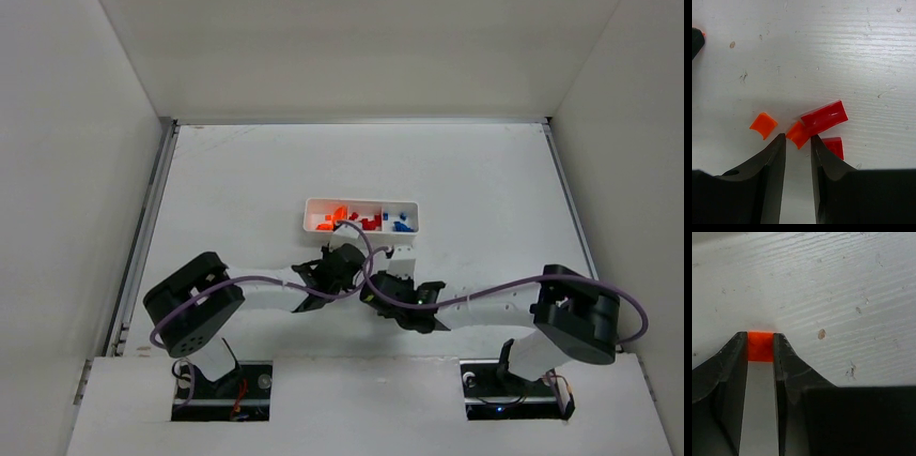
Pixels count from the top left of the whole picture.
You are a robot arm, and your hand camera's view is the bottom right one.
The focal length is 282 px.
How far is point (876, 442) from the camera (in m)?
0.030
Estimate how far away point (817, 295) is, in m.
0.156
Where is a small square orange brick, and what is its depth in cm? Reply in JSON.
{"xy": [760, 345], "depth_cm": 15.2}
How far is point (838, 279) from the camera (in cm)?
15.6
